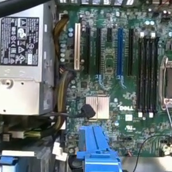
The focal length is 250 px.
What's the range from the camera to the spot at pixel (157, 141)?
(A) 6 inches
(B) 10 inches
(C) 19 inches
(D) 3 inches
=> C
How far does the spot at pixel (169, 83) lie from the point of view of this shot?
(A) 35 inches
(B) 10 inches
(C) 5 inches
(D) 19 inches
=> D
Quick one: depth of the spot at pixel (126, 57)?
(A) 19 inches
(B) 9 inches
=> A
Could you estimate how far the spot at pixel (166, 166) is from the camera?
(A) 58 inches
(B) 19 inches
(C) 33 inches
(D) 101 inches
=> B
So which is further, the spot at pixel (90, 2) or the spot at pixel (2, 116)?
(A) the spot at pixel (2, 116)
(B) the spot at pixel (90, 2)
=> B
